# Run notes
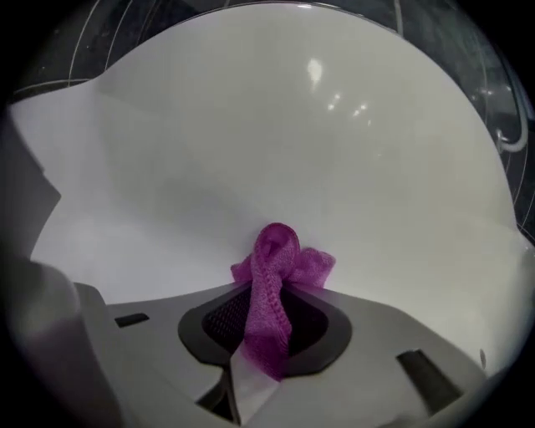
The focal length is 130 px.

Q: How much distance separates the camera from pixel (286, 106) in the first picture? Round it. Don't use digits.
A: nine centimetres
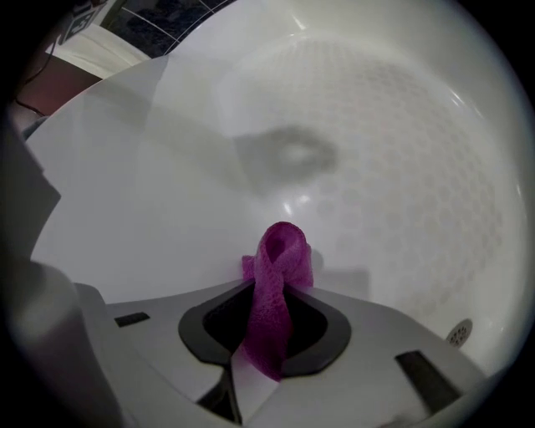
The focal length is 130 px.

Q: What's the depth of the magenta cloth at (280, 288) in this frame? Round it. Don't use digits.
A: eight centimetres
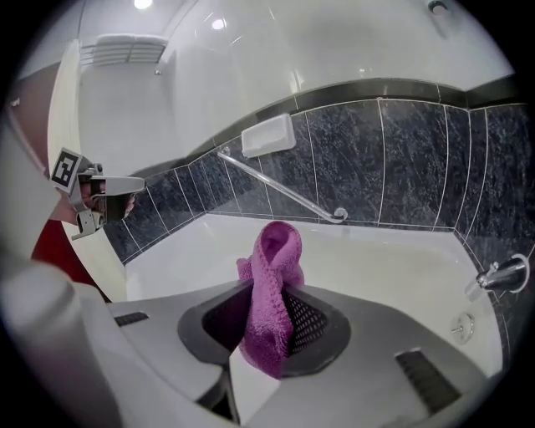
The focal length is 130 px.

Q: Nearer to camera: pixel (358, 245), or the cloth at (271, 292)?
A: the cloth at (271, 292)
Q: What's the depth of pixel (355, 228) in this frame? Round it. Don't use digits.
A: forty-three centimetres
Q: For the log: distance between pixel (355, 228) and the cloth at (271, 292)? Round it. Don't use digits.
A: forty-eight centimetres
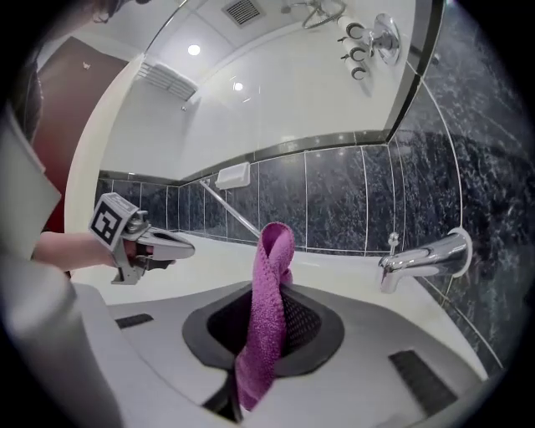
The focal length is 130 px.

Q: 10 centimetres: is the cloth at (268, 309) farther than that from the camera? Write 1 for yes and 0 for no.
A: 0
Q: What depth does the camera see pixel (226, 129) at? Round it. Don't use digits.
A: seventy centimetres
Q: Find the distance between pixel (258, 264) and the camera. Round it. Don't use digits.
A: nine centimetres
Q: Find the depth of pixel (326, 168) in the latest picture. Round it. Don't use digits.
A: forty-six centimetres
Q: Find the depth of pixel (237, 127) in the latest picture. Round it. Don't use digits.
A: sixty-six centimetres
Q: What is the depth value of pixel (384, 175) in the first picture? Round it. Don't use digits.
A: nine centimetres
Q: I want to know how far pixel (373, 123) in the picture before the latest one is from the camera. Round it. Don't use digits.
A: twenty-six centimetres
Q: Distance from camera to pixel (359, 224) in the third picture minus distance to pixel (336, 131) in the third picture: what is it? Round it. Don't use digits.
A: nine centimetres
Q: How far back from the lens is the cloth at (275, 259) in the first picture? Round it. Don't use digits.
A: ten centimetres
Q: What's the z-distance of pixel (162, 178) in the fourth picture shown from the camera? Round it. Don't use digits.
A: eighty-seven centimetres
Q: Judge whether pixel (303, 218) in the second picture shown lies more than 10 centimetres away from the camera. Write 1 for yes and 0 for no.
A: 1
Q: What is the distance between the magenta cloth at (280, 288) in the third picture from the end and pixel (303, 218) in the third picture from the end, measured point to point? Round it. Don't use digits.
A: eleven centimetres
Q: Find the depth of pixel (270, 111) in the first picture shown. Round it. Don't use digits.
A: nine centimetres
